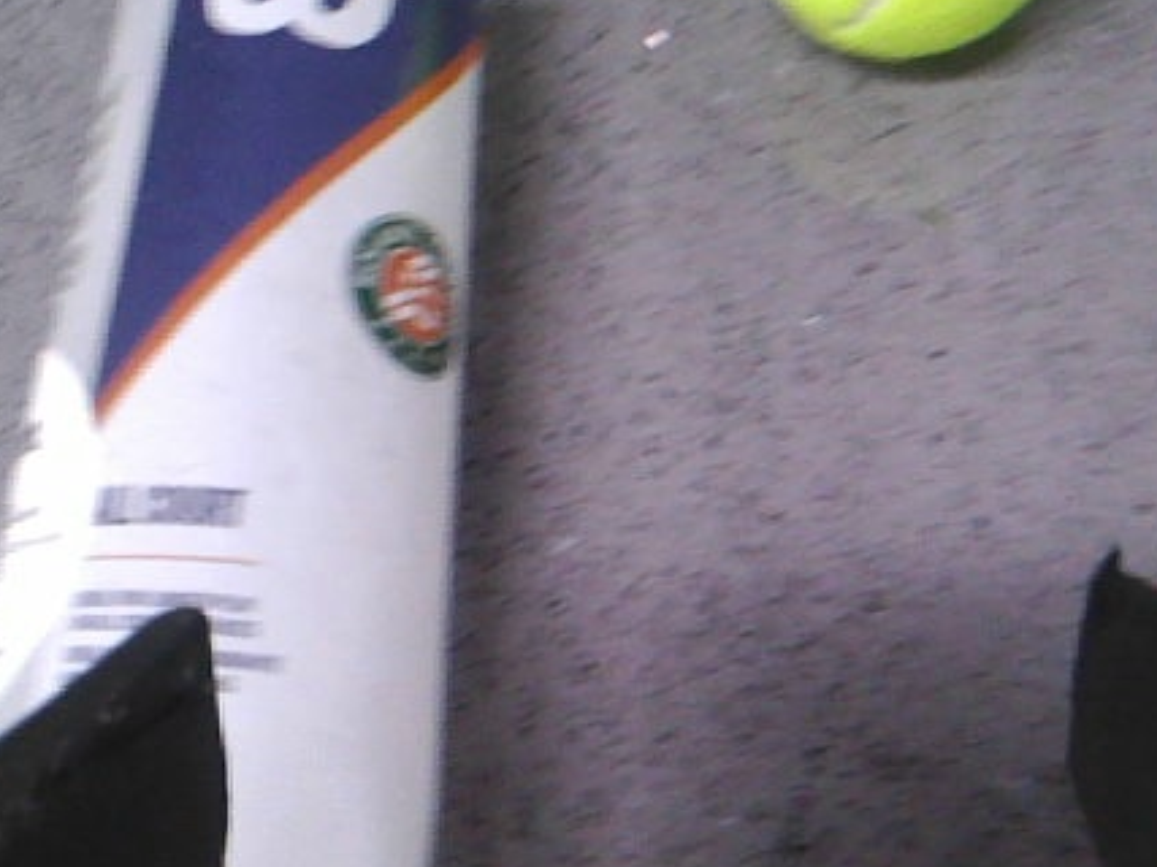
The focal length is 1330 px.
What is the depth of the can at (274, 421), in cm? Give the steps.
Physical size ≈ 7.0 cm
Edges: (27, 406), (459, 433)
Size in the image = sqrt((459 - 27)^2 + (433 - 406)^2) = 433 px
Distance from the camera = focal length * physical size / size in the image = 1330 * 7.0 / 433 = 21.5 cm
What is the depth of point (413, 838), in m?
0.201
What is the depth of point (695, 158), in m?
0.301
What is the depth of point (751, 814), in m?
0.238
